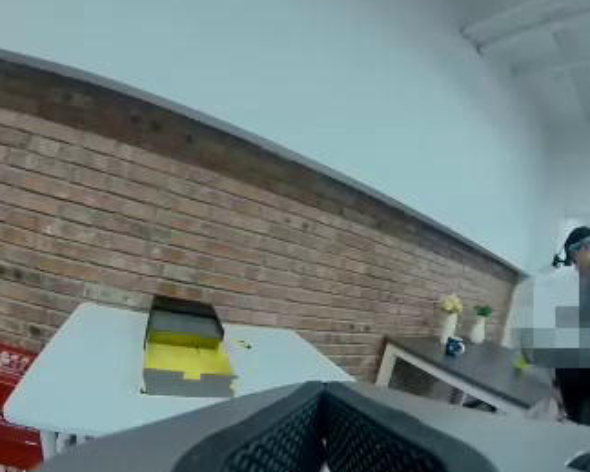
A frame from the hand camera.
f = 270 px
If you measured from the camera, how much farther would the surface at (523, 294) be than the surface at (350, 75)? Reply in plain English.
=> Behind the surface at (350, 75), at a greater camera distance, sits the surface at (523, 294), by 1163 millimeters.
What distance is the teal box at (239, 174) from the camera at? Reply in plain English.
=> No teal box in view, so I can't say.
What is the depth value of the box at (183, 356)? Reply in plain English.
=> The distance from the camera to the box at (183, 356) is 640 millimeters.
